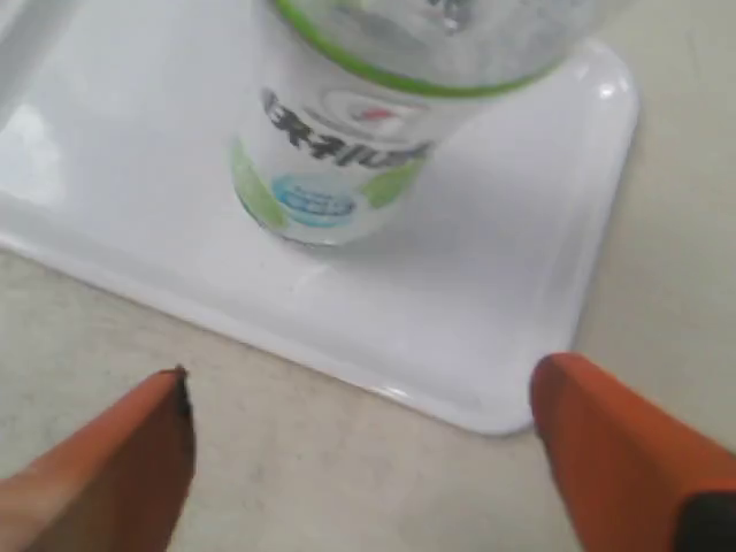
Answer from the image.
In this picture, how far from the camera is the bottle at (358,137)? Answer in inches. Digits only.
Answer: 5.7
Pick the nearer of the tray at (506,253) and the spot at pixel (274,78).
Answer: spot at pixel (274,78)
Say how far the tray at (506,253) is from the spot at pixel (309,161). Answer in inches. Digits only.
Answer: 5.1
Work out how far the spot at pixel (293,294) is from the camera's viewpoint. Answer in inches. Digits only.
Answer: 9.4
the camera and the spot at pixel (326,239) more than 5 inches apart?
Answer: yes
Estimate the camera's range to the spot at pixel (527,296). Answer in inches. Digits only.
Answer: 10.3
